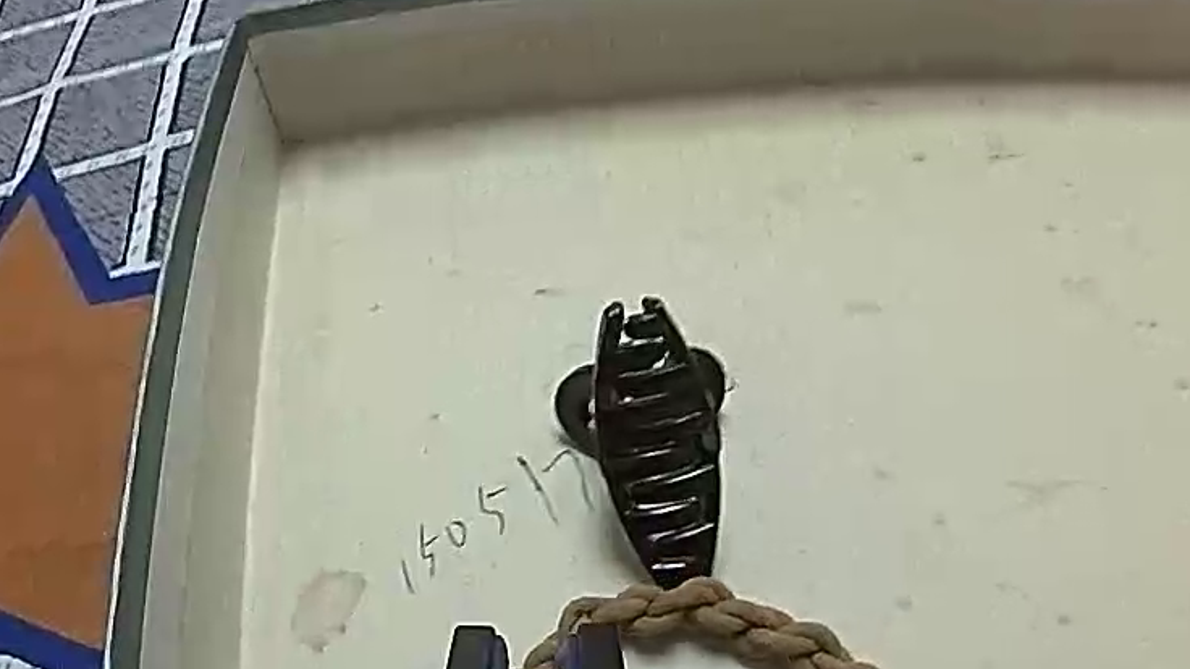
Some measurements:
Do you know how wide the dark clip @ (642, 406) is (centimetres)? 2.0 centimetres
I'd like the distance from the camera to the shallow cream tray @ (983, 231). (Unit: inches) 7.2 inches
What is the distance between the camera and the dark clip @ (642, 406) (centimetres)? 13.9 centimetres
